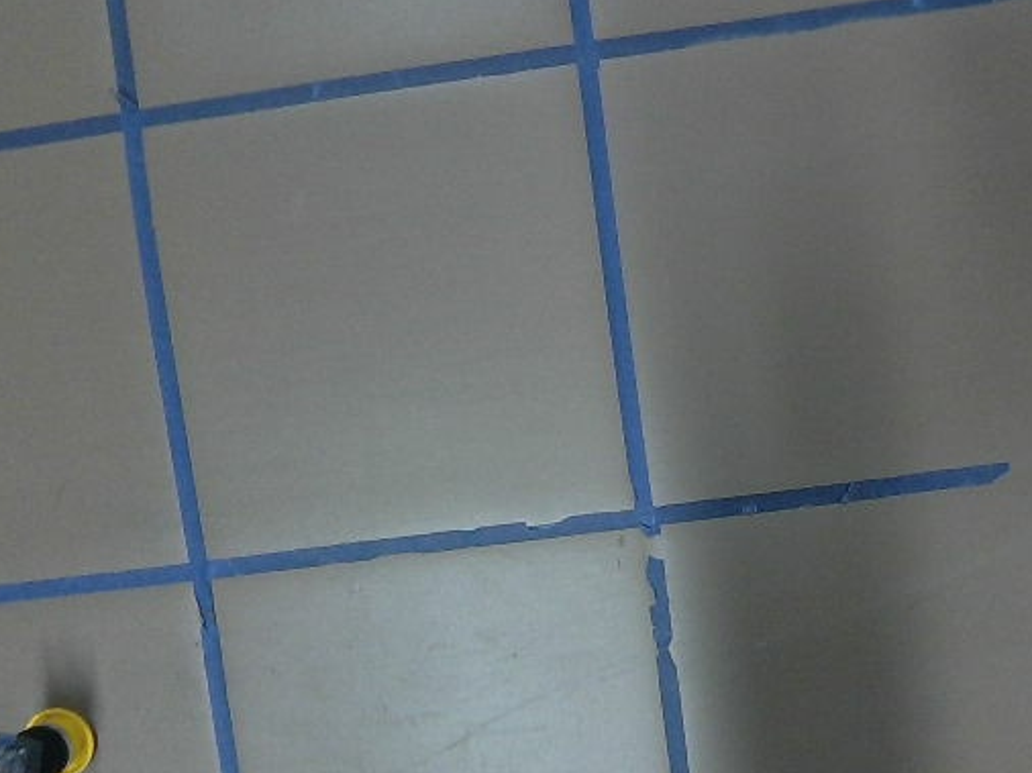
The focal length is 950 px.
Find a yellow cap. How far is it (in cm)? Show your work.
Location: (60, 718)
Edge pixels: (50, 709), (83, 770)
Apparent size = √((83 - 50)² + (770 - 709)²) = 69 px
Actual size ≈ 3.8 cm
Distance from the camera = focal length · actual size / apparent size = 950 · 3.8 / 69 = 52.3 cm
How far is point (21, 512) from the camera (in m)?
0.51
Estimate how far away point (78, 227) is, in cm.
49.8
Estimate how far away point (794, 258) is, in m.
0.48
